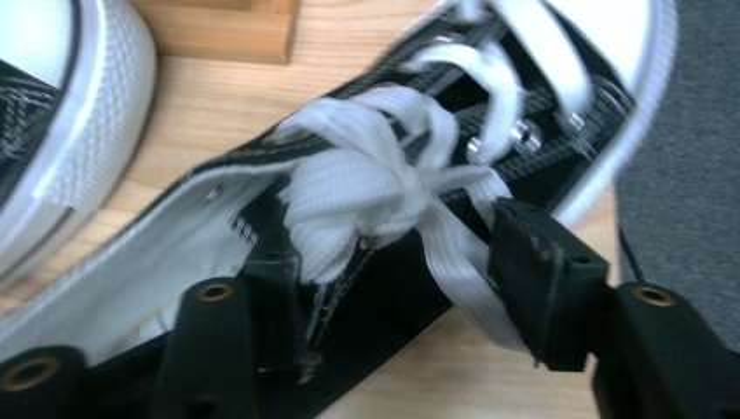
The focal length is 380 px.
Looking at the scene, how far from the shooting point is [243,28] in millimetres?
173

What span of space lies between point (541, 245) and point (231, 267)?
8.8cm

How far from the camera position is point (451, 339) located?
139 millimetres

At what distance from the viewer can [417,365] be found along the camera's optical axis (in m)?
0.14

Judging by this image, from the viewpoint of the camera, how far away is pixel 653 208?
2.353ft

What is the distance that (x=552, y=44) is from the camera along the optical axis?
0.416ft

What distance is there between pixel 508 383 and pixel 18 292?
0.630ft

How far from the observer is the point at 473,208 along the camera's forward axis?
0.372 ft

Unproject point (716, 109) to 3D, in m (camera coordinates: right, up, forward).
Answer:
(0.701, 0.202, 0.762)

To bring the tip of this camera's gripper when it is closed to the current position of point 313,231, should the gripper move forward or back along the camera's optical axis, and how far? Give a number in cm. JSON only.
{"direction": "back", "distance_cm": 2.8}

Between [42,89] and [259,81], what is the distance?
0.08m

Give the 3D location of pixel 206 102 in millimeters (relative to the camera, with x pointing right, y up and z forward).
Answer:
(-73, 48, 171)

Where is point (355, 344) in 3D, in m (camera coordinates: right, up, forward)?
(-0.005, -0.045, 0.125)

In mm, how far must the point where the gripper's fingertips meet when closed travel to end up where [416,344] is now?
51

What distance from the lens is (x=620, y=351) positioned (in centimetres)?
6.3

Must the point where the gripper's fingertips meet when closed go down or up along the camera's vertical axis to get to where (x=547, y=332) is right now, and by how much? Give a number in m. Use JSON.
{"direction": "down", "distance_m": 0.018}

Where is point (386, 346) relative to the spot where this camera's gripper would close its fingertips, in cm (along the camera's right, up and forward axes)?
(-0.3, -4.0, 1.6)

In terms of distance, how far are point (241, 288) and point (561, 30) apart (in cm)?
13.2

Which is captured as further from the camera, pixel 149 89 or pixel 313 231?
pixel 149 89

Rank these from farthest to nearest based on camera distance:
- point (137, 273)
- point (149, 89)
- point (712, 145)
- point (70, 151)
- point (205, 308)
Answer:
point (712, 145)
point (149, 89)
point (70, 151)
point (137, 273)
point (205, 308)

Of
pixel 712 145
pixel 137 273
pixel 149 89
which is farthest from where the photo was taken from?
pixel 712 145

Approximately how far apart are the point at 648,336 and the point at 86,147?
0.17m

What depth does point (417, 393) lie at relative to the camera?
0.13 meters

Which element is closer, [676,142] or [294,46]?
[294,46]

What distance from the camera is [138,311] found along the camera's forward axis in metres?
0.11

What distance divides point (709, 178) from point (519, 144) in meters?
0.86

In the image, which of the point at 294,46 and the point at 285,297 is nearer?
the point at 285,297
